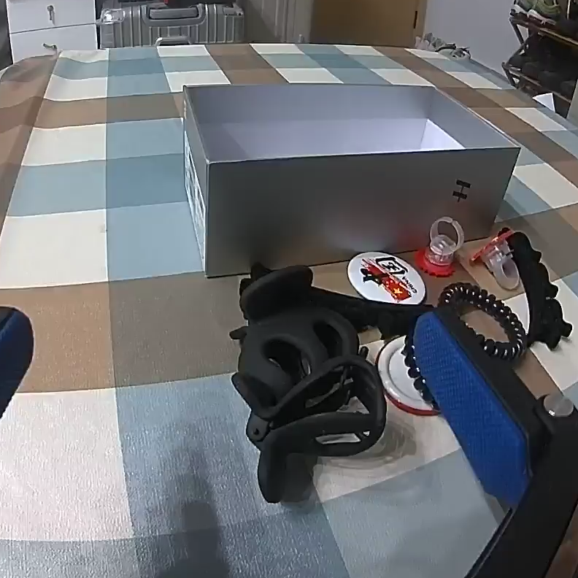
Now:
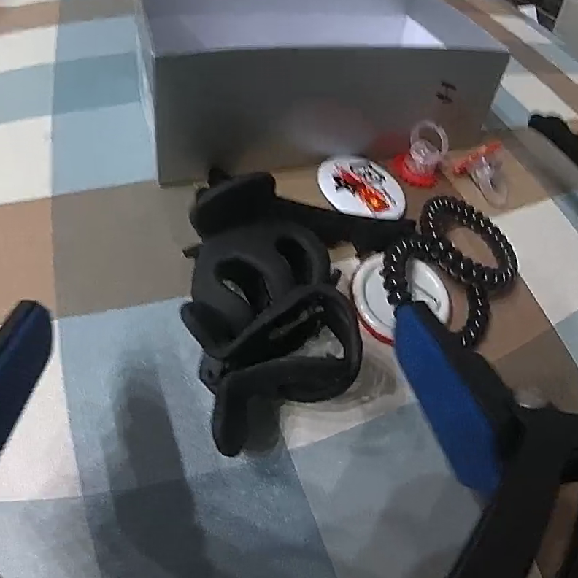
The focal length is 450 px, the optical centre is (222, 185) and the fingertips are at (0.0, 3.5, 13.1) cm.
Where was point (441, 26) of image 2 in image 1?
[458, 128]
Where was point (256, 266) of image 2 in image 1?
[295, 344]
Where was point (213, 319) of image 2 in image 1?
[259, 387]
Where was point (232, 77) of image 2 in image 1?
[276, 185]
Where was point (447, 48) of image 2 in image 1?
[462, 148]
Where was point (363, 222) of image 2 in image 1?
[388, 308]
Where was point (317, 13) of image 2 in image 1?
[348, 121]
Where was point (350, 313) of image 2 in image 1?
[377, 381]
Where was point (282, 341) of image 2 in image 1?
[317, 408]
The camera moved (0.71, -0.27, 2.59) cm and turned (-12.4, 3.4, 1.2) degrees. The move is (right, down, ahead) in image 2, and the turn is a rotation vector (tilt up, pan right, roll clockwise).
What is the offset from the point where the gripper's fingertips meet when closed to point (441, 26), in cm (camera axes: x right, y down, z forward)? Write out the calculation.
Match in image 1: (458, 128)
Lens distortion: too large to triangulate
Estimated depth ≈ 24.1 cm
Right of the camera ≈ 13.5 cm
Down from the camera ≈ -9.8 cm
From the fingertips = (right, down, depth) - fingertips = (13.5, -9.8, 24.1) - (0.0, 3.5, 13.1) = (13.5, -13.3, 11.0) cm
Between the fingers? no
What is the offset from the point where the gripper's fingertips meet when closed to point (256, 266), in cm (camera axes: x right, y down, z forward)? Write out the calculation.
Match in image 1: (295, 344)
Lens distortion: too large to triangulate
Estimated depth ≈ 13.4 cm
Right of the camera = (x - centre x) × depth / focal length = (256 - 222) × 13.4 / 450 = 1.0 cm
Down from the camera = (y - centre y) × depth / focal length = (266 - 185) × 13.4 / 450 = 2.4 cm
From the fingertips = (right, down, depth) - fingertips = (1.0, 2.4, 13.4) - (0.0, 3.5, 13.1) = (1.0, -1.1, 0.3) cm
Between the fingers? maybe
